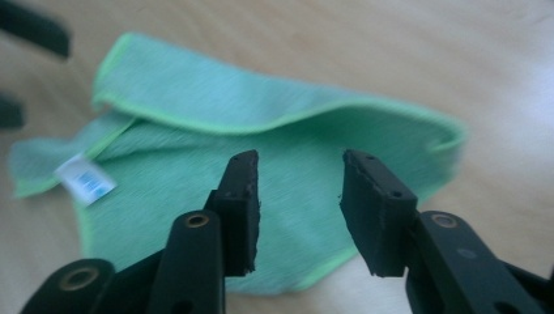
<question>From where this photo was taken, how far away is the small white tag seen at (86,182)? In m, please. A rough figure will do. Format: JSON</question>
<answer>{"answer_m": 0.18}</answer>
<question>Estimate how far from the lens the towel seen at (199,110) is. In m, please. A rough figure will do. Format: JSON</question>
<answer>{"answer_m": 0.19}</answer>
